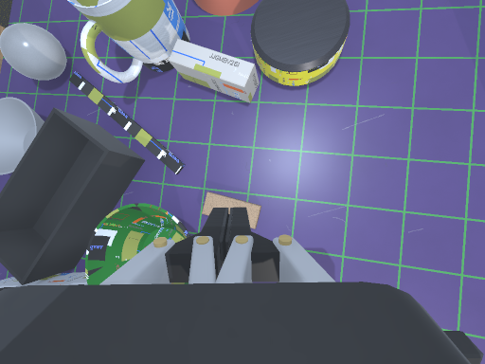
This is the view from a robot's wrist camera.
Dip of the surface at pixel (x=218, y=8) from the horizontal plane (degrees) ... 90
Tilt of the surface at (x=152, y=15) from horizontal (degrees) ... 89
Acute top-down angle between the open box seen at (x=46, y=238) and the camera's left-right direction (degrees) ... 55
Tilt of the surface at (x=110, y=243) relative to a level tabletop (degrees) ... 63
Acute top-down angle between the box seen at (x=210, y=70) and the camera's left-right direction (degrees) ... 24
